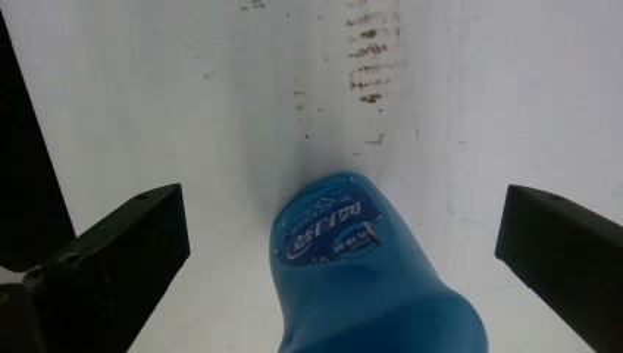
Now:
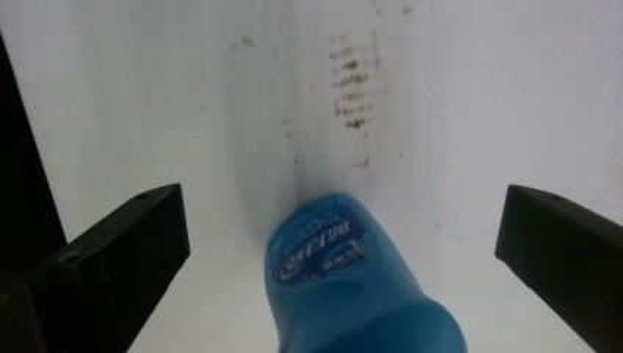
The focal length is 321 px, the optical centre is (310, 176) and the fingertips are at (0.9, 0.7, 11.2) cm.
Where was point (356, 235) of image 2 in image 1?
[369, 216]
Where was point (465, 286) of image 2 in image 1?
[474, 271]
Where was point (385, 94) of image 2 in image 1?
[404, 67]
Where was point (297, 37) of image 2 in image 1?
[312, 0]
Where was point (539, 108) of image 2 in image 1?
[569, 88]
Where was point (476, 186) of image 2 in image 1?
[494, 169]
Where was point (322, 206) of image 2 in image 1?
[332, 184]
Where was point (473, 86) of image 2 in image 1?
[499, 61]
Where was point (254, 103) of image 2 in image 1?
[264, 72]
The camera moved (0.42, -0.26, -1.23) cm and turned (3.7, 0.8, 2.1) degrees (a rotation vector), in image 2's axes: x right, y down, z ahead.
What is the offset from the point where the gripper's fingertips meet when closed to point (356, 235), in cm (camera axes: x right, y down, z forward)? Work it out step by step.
In image 1: (369, 216)
Lens distortion: small
Without the rotation = (369, 216) rotated by (-3.7, -0.8, -2.1) degrees = (367, 235)
Shift in x = 367 - 356 = 11 px
Pixels from centre = 367 - 310 = 57 px
Depth = (focal length · move right - pixels from centre · move ahead) / shift = (321 · 0.42 - 57 · (-1.23)) / 11 = (134.82 - (-70.11)) / 11 = 204.93 / 11 = 18.6 cm
Right of the camera = (x - centre x) · depth / focal length = (356 - 310) · 18.6 / 321 = 2.7 cm
Down from the camera = (y - centre y) · depth / focal length = (235 - 176) · 18.6 / 321 = 3.4 cm
Offset = (right, down, depth) - fingertips = (2.7, 3.4, 18.6) - (0.9, 0.7, 11.2) = (1.8, 2.7, 7.4) cm
Is that point where the fingertips would close? no
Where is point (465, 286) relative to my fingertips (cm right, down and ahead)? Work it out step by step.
In image 1: (474, 271)
Lens distortion: small
Without the rotation = (474, 271) rotated by (-3.7, -0.8, -2.1) degrees = (476, 287)
Shift in x = 476 - 465 = 11 px
Pixels from centre = 476 - 310 = 166 px
Depth = (focal length · move right - pixels from centre · move ahead) / shift = (321 · 0.42 - 166 · (-1.23)) / 11 = (134.82 - (-204.18)) / 11 = 339 / 11 = 30.8 cm
Right of the camera = (x - centre x) · depth / focal length = (465 - 310) · 30.8 / 321 = 14.9 cm
Down from the camera = (y - centre y) · depth / focal length = (286 - 176) · 30.8 / 321 = 10.6 cm
Offset = (right, down, depth) - fingertips = (14.9, 10.6, 30.8) - (0.9, 0.7, 11.2) = (14.0, 9.9, 19.6) cm
Is that point where the fingertips would close? no
